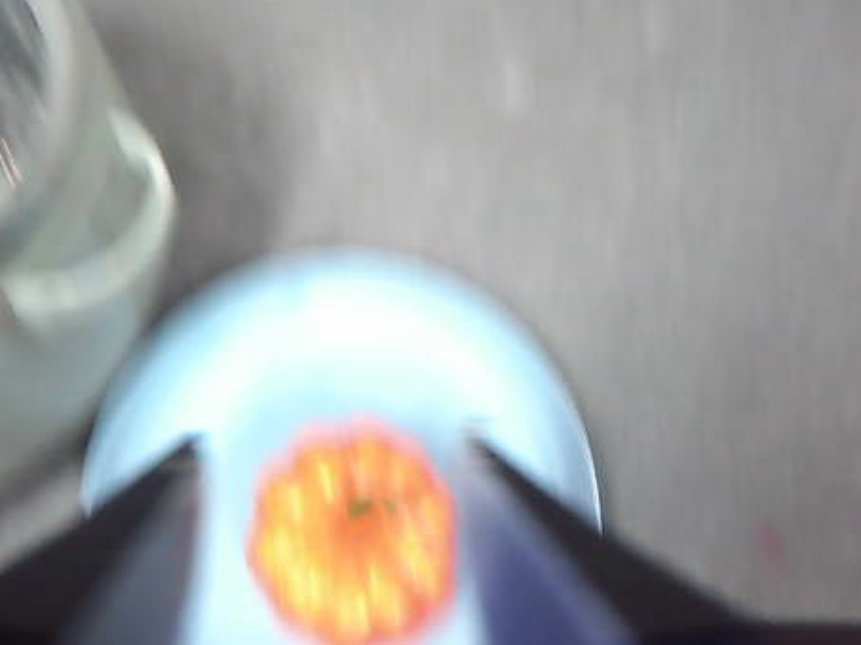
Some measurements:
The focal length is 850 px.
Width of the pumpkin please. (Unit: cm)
7.2cm
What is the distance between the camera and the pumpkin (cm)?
29.3cm
